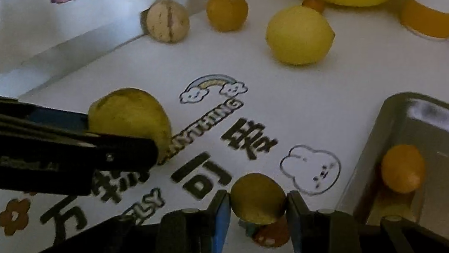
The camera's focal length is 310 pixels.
Is the horizontal gap from the small round yellow fruit at column 299, row 34 to the right edge bigger than half the image width?
No

Would the small orange at column 402, row 165 slide through a gap that the small round yellow fruit at column 299, row 34 only barely fits through?
Yes

Suppose the robot's fingers can barely span the small round yellow fruit at column 299, row 34. Would they span the small orange at column 402, row 165?
Yes

Cropping in from just one edge, from which edge, bottom or top, would the small round yellow fruit at column 299, row 34 survive longer than the small orange at column 402, row 165?
Bottom

Would the small round yellow fruit at column 299, row 34 take up less of the picture if it were relocated to the small orange at column 402, row 165's position?
No

In the camera's image, would moving the lemon at column 127, row 113 straight to the right head it toward the small round yellow fruit at column 299, row 34?
Yes

